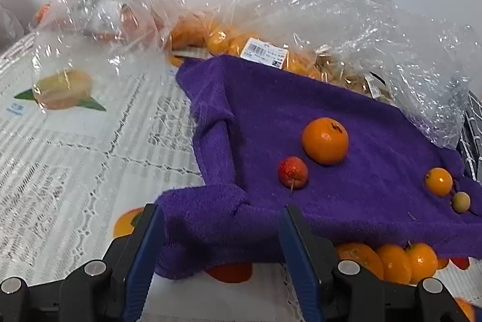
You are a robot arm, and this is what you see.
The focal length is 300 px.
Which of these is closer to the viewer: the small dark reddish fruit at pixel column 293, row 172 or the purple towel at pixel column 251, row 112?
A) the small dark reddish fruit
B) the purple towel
A
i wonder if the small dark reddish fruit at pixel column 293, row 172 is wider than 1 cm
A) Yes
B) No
A
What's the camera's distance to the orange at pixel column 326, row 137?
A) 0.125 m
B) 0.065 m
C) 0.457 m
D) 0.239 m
D
